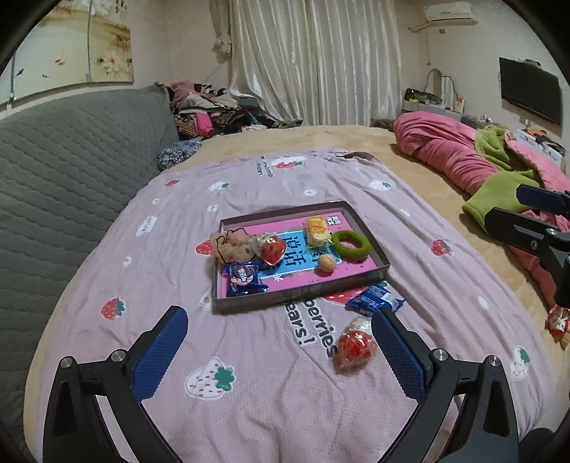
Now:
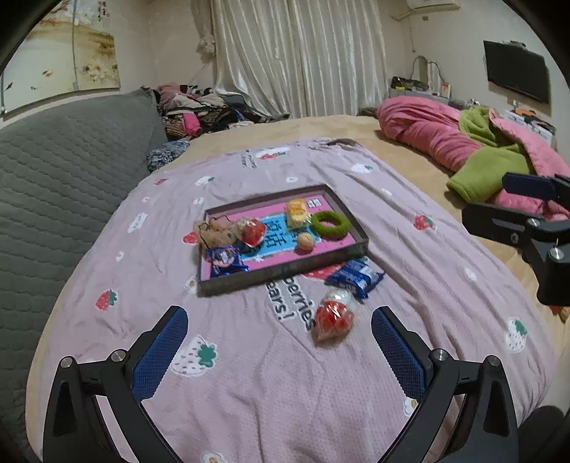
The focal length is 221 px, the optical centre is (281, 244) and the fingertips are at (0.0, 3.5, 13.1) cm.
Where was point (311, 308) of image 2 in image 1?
[332, 333]
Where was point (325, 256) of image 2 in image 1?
[346, 280]
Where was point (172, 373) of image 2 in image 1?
[188, 395]
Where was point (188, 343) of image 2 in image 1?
[204, 365]
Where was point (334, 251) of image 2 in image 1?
[355, 275]
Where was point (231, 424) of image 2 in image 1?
[251, 449]
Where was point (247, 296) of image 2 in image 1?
[266, 317]
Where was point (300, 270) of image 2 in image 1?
[320, 293]
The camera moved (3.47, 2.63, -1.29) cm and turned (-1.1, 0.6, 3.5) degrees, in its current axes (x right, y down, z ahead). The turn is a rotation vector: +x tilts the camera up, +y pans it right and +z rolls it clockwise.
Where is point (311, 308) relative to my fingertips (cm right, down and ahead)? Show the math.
Match in image 1: (332, 333)
Lens distortion: too large to triangulate
Estimated depth ≈ 31.0 cm
Right of the camera ≈ 4.3 cm
Down from the camera ≈ 9.3 cm
Offset = (right, down, depth) - fingertips = (4.3, 9.3, 31.0) - (0.0, 3.5, 13.1) = (4.3, 5.8, 17.9) cm
Between the fingers? no
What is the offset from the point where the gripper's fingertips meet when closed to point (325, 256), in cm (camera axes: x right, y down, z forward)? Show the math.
Match in image 1: (346, 280)
Lens distortion: too large to triangulate
Estimated depth ≈ 36.5 cm
Right of the camera ≈ 7.4 cm
Down from the camera ≈ 2.1 cm
Offset = (right, down, depth) - fingertips = (7.4, 2.1, 36.5) - (0.0, 3.5, 13.1) = (7.4, -1.4, 23.4) cm
Between the fingers? no
